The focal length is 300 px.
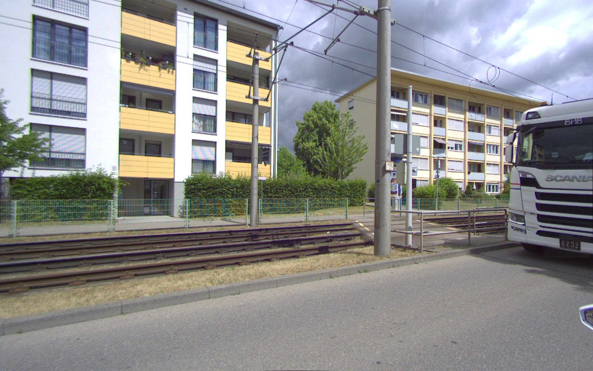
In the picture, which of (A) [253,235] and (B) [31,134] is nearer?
(A) [253,235]

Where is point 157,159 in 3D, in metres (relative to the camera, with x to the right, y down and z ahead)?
(-8.81, -1.70, 19.00)

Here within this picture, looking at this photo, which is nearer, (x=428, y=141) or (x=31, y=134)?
(x=31, y=134)

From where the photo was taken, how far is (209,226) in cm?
1219

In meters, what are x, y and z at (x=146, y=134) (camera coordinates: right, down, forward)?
(-10.26, -3.42, 20.54)

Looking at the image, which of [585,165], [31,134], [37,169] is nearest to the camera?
[585,165]

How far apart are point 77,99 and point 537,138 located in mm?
20925

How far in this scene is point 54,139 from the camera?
1642 cm

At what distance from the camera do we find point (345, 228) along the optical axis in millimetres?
11718

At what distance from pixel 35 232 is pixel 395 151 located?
11.2 meters

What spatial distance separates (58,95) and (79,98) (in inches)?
36.2

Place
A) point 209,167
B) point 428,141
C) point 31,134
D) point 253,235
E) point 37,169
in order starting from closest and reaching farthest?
point 253,235, point 31,134, point 37,169, point 209,167, point 428,141

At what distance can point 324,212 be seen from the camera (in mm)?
18400

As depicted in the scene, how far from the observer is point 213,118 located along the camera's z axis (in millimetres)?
21025

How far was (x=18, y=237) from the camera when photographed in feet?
29.7

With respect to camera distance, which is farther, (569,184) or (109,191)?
(109,191)

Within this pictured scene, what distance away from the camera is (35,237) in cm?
911

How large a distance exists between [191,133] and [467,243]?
1734cm

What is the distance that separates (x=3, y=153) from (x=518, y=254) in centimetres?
1956

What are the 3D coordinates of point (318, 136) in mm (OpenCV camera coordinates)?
(3281, -8089, 50119)

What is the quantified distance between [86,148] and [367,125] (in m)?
29.4

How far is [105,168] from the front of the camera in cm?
1748

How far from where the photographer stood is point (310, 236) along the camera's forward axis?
9574 millimetres
